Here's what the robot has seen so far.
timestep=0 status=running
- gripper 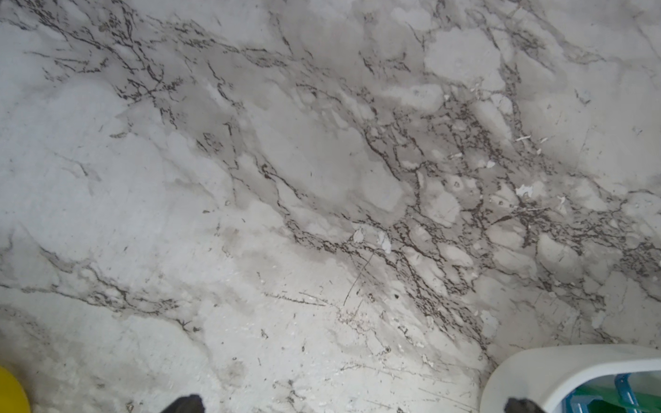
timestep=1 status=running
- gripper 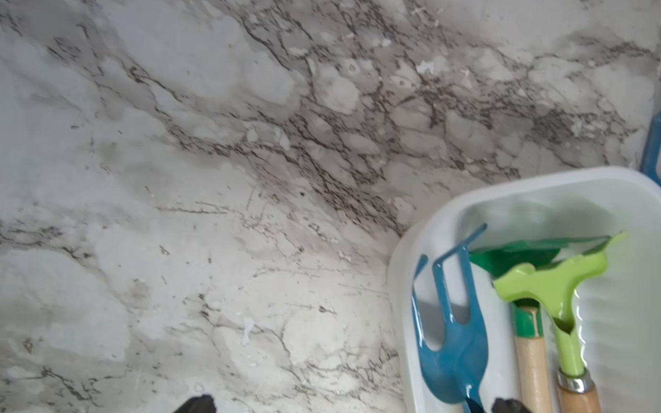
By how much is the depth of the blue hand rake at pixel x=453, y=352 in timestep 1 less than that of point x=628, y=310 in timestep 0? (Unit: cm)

3.0 cm.

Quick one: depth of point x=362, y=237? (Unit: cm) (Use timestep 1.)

~20.8 cm.

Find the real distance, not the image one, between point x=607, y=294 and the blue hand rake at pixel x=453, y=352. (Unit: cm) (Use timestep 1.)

~11.9 cm.

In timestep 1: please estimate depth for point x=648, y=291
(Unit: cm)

~17.7 cm.

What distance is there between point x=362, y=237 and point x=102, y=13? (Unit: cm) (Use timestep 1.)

~19.2 cm.

